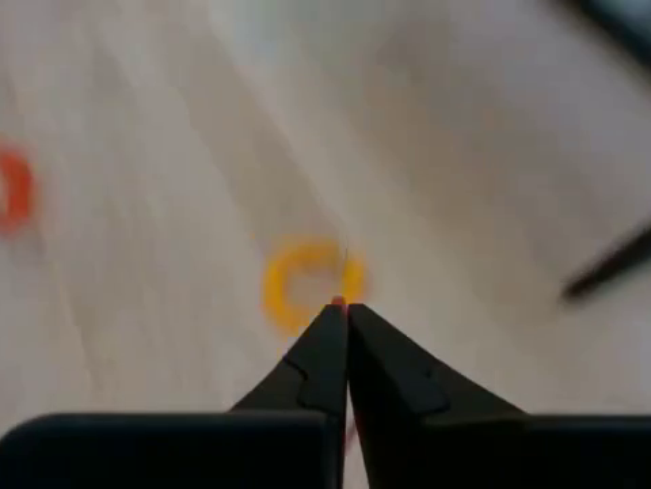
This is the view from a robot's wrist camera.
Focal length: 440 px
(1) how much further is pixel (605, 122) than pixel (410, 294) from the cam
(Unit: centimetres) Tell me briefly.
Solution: 9.9 cm behind.
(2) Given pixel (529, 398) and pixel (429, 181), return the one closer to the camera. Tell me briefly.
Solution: Pixel (529, 398), by the look of it.
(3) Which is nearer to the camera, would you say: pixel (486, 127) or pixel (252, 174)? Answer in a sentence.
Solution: Pixel (252, 174) sits closer.
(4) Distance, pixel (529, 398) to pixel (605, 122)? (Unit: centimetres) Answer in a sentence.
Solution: It comes to 22.6 cm.
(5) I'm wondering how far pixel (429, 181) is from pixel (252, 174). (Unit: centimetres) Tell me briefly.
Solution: Around 10.7 cm.
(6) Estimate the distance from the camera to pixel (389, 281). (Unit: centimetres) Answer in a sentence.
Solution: I'd say 23.3 cm.
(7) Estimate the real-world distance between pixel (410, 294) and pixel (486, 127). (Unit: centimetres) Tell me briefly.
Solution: Estimated: 14.6 cm.
